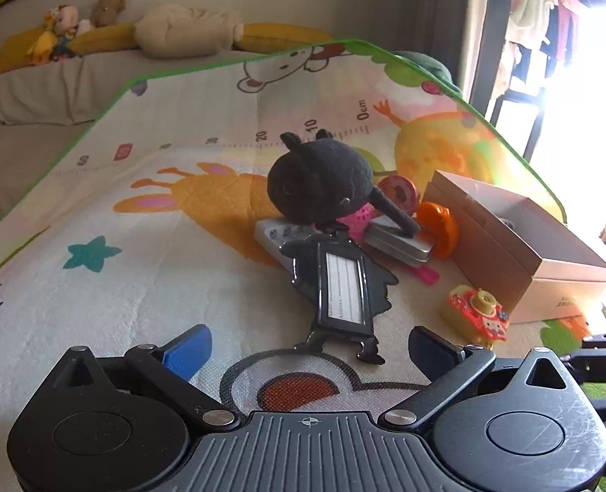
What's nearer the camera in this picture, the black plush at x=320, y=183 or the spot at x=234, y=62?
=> black plush at x=320, y=183
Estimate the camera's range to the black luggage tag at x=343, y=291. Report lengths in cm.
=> 19.6
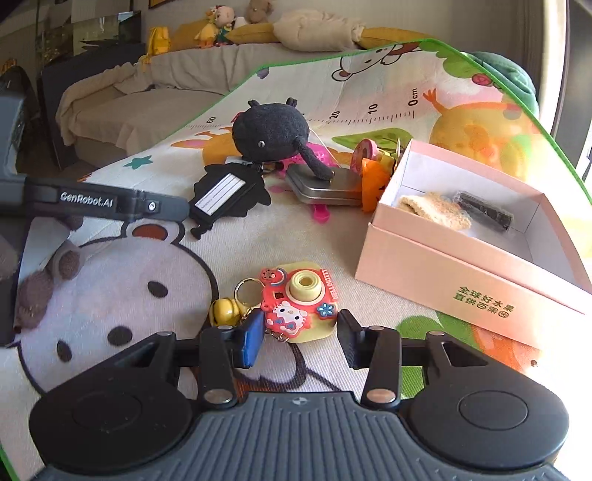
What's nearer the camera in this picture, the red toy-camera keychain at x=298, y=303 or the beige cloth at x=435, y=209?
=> red toy-camera keychain
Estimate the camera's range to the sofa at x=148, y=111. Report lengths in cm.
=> 97.5
